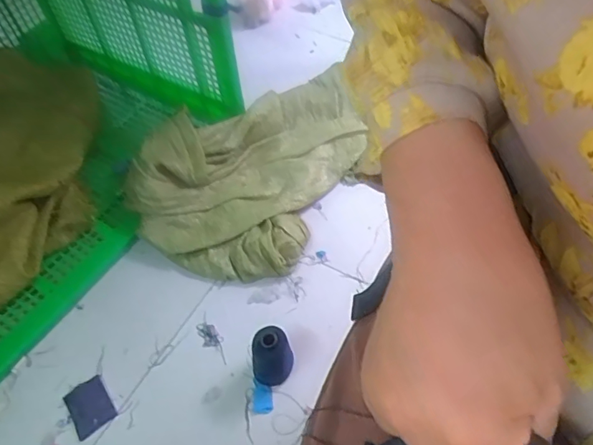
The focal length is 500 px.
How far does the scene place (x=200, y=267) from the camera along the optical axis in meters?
0.89

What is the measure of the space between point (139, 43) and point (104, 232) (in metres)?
0.41

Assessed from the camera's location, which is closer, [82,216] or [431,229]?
[431,229]

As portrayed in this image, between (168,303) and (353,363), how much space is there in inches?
23.90

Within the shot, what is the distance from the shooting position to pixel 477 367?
17.4cm

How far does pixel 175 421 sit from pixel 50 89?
30.58 inches

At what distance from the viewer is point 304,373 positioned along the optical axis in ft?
2.60

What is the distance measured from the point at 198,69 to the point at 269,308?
53.4cm

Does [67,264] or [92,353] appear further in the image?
[67,264]

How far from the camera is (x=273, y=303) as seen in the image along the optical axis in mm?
849

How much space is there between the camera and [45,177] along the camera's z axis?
92.2cm

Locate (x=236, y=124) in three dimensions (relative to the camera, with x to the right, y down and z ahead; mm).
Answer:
(-124, -203, 1025)

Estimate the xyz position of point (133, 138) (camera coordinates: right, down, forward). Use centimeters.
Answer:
(-34.8, -17.9, 105.9)

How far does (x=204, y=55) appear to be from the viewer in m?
1.01

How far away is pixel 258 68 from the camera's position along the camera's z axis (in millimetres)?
1250

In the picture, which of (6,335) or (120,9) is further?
(120,9)

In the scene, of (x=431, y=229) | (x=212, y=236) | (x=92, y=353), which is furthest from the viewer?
(x=212, y=236)

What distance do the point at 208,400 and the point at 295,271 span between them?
0.26 metres

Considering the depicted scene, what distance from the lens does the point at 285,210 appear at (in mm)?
917

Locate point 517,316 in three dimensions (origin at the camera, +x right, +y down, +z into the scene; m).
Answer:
(0.081, 0.034, 0.180)

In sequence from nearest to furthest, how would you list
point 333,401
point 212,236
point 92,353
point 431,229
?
point 431,229, point 333,401, point 92,353, point 212,236

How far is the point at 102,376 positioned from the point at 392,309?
0.70 m

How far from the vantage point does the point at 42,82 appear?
1.09 metres
